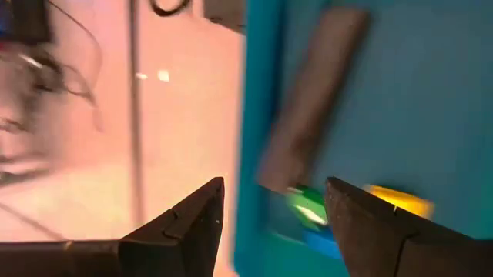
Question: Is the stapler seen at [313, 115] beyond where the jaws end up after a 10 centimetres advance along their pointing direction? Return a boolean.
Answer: false

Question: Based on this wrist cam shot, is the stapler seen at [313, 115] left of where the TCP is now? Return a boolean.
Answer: false

